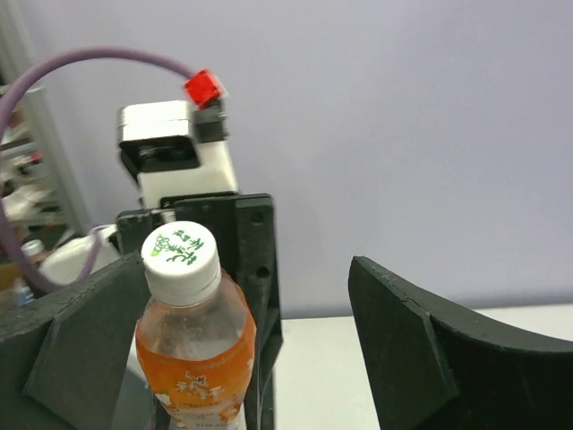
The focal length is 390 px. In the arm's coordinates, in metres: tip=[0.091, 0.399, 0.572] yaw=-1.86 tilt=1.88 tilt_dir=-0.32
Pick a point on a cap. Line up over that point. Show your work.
Cap: at (178, 251)
Going straight down, the gripper lands at: (263, 403)
Error right in the picture ≈ -0.027 m
Error up in the picture ≈ 0.006 m
Picture right, in the arm's axes = (cos(yaw), sin(yaw)) = (cos(-1.86), sin(-1.86)) = (-0.285, -0.958)
Picture up, in the arm's axes = (-sin(yaw), cos(yaw)) = (0.958, -0.285)
Move = error right * picture right + error up * picture up = -0.027 * (-0.285, -0.958) + 0.006 * (0.958, -0.285) = (0.013, 0.024) m
Target = tip + move = (0.091, 0.399) + (0.013, 0.024) = (0.104, 0.423) m
Distance to move = sqrt(0.013^2 + 0.024^2) = 0.027 m
Lined up to begin with (within 0.02 m)? 0.027 >= 0.02, so no
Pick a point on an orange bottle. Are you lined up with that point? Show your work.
Orange bottle: at (196, 327)
Going straight down, the gripper lands at: (263, 403)
Error right in the picture ≈ -0.024 m
Error up in the picture ≈ -0.002 m
Picture right, in the arm's axes = (cos(yaw), sin(yaw)) = (cos(-1.86), sin(-1.86)) = (-0.285, -0.958)
Picture up, in the arm's axes = (-sin(yaw), cos(yaw)) = (0.958, -0.285)
Move = error right * picture right + error up * picture up = -0.024 * (-0.285, -0.958) + (-0.002) * (0.958, -0.285) = (0.005, 0.024) m
Target = tip + move = (0.091, 0.399) + (0.005, 0.024) = (0.096, 0.423) m
Distance to move = sqrt(0.005^2 + 0.024^2) = 0.025 m
Lined up (within 0.02 m)? 0.025 >= 0.02, so no
